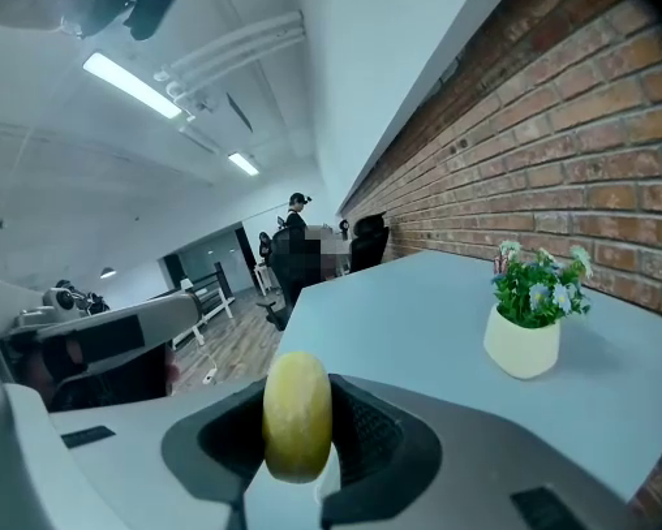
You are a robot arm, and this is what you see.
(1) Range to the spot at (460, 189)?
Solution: 0.717 m
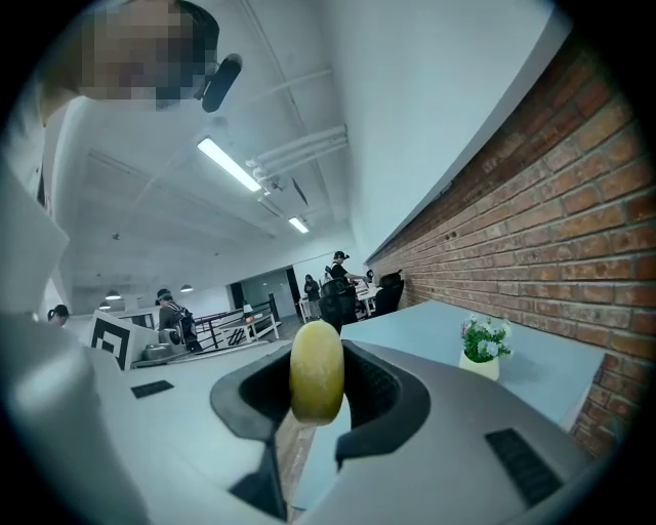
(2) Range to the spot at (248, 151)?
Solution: 1.832 m
